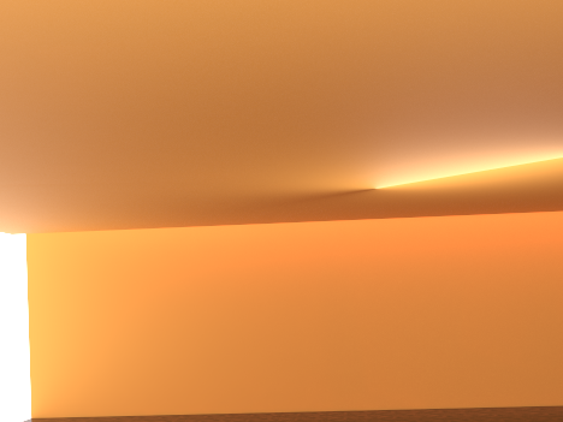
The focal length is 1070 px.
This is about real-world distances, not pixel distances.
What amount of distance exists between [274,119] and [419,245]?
5.74m

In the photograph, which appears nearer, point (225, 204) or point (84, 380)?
point (225, 204)

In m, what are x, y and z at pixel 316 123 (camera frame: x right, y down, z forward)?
(0.14, -0.35, 4.35)

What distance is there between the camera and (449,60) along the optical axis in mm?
3326

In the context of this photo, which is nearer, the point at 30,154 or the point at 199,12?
the point at 199,12

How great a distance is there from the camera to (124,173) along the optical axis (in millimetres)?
5677

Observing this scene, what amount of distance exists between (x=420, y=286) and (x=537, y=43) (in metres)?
6.71

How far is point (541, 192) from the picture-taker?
761 cm

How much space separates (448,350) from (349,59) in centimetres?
679

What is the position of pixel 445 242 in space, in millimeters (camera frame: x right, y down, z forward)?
(1489, 289, 9766)

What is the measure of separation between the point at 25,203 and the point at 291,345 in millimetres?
3540

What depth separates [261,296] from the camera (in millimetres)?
9834

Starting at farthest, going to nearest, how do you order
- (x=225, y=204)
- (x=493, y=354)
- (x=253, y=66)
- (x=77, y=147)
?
(x=493, y=354), (x=225, y=204), (x=77, y=147), (x=253, y=66)

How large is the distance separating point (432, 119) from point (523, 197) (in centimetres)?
375

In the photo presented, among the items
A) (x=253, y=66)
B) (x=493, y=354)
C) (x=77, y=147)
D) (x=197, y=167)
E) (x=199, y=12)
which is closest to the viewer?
(x=199, y=12)

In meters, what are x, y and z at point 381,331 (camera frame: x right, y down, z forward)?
(0.92, 1.10, 9.74)

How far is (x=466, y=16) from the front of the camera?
9.26ft

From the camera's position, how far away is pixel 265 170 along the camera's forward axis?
5.76 meters

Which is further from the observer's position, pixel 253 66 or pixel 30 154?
pixel 30 154

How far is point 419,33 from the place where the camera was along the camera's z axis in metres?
2.97

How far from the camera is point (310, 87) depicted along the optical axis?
363 centimetres

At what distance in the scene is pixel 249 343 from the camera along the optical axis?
9803mm

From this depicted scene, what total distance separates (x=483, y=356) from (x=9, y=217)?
14.5 feet
